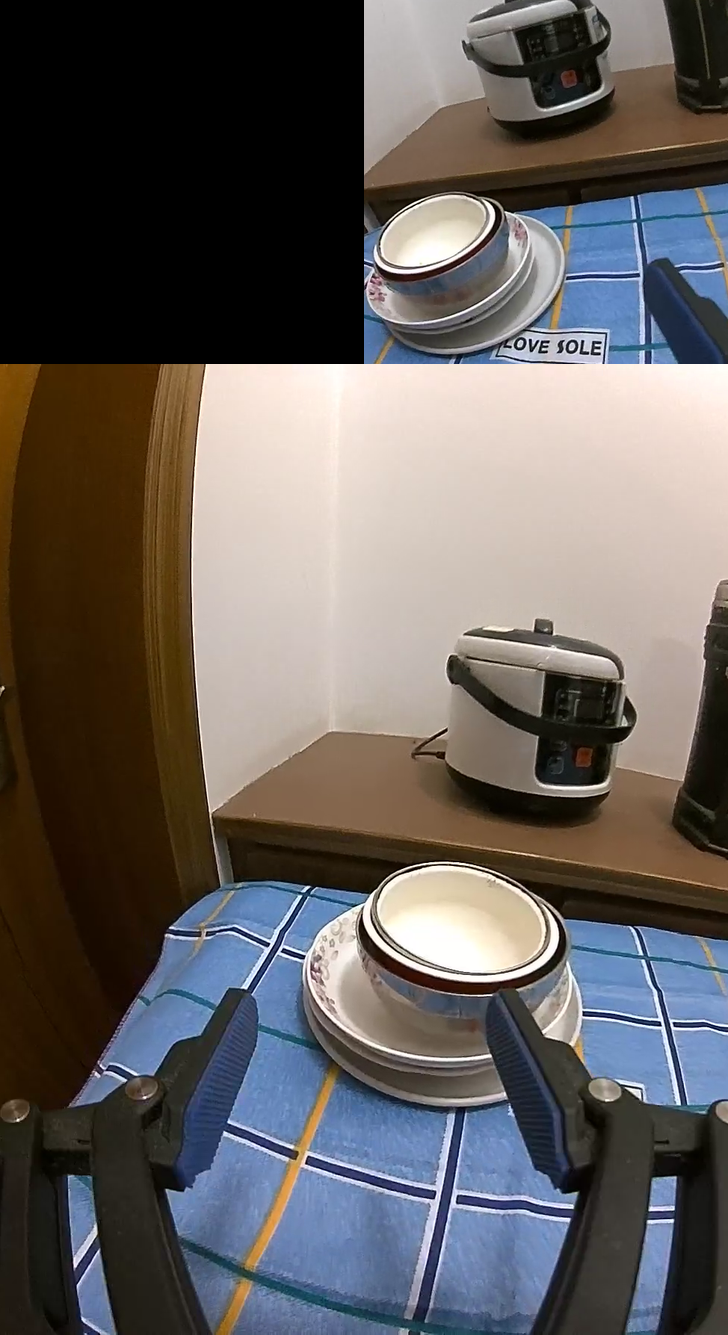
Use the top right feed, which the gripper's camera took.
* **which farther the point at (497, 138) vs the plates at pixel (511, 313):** point at (497, 138)
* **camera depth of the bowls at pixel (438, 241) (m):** 0.296
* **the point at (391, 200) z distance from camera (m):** 0.537
